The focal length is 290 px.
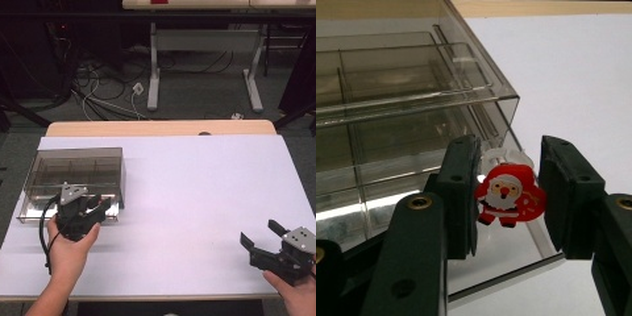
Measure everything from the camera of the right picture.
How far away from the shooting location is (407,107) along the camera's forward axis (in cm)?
13.2

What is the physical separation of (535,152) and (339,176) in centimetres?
17.7

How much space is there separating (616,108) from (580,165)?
0.276 m

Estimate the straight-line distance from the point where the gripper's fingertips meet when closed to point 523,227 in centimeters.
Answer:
11.2

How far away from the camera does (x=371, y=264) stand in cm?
7.2

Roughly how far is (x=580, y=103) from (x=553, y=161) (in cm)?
25.1

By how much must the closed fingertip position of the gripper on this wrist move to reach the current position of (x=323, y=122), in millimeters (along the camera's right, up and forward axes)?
(-80, 22, 12)

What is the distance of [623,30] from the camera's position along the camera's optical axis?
17.66 inches

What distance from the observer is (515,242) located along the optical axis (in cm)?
20.5

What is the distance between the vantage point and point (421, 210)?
0.071 meters

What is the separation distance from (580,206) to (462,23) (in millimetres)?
152

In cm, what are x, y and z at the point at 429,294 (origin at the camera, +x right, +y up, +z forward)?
(-0.7, -2.3, 4.9)

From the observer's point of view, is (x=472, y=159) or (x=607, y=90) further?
(x=607, y=90)

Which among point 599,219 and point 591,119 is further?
point 591,119

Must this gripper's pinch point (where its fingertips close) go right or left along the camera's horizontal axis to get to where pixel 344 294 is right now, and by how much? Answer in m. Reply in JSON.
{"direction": "left", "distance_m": 0.044}

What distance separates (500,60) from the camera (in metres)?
0.344

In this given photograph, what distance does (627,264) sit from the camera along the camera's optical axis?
57 mm

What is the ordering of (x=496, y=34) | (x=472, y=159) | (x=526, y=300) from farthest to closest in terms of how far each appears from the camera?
(x=496, y=34)
(x=526, y=300)
(x=472, y=159)

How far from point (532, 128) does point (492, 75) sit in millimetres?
136

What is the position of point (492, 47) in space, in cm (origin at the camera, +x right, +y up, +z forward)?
(2.4, 13.8, 35.9)

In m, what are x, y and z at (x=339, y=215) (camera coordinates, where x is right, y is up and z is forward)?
(-0.089, -0.038, 0.194)

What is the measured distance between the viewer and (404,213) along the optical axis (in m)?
0.070

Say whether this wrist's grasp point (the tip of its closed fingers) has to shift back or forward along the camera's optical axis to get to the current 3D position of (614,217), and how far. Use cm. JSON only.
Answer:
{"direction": "back", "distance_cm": 4.6}

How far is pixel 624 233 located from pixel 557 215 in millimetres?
25

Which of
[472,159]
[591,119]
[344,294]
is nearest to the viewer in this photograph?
[344,294]

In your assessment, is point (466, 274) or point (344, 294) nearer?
point (344, 294)

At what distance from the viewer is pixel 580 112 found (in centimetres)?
30.5
